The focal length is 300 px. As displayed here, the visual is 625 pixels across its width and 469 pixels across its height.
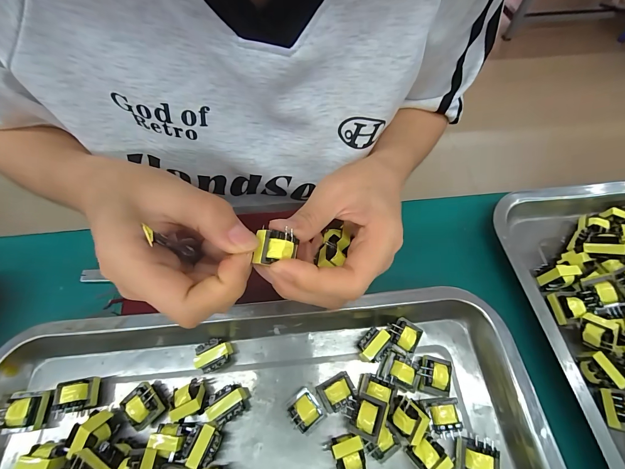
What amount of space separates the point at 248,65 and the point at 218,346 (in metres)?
0.202

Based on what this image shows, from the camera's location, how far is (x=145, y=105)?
0.710 ft

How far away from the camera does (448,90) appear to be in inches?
12.82

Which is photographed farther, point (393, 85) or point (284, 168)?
point (284, 168)

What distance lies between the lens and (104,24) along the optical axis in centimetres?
18.4

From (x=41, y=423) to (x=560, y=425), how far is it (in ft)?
1.166

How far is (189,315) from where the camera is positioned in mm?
139

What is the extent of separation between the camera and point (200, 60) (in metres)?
0.211

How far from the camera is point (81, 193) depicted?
0.604 ft

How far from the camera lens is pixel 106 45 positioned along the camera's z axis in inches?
7.45

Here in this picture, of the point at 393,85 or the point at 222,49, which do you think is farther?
the point at 393,85

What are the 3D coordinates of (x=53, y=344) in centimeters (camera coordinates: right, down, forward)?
(-20.3, 8.6, 23.2)

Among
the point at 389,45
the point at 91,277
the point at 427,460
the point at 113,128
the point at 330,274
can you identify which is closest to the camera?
the point at 330,274

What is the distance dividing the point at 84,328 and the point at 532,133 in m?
2.625

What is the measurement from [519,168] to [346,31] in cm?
248.9

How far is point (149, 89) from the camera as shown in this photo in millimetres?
210

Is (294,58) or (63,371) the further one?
(63,371)

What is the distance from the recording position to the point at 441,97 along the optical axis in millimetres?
326

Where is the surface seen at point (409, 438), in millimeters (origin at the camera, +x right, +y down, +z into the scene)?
(64, 133, 194)

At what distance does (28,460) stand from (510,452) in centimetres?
31.4

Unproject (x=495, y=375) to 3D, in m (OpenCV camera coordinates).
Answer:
(0.137, 0.105, 0.221)

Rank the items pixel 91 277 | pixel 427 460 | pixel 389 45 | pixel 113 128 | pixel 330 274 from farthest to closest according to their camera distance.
pixel 91 277 → pixel 113 128 → pixel 389 45 → pixel 427 460 → pixel 330 274
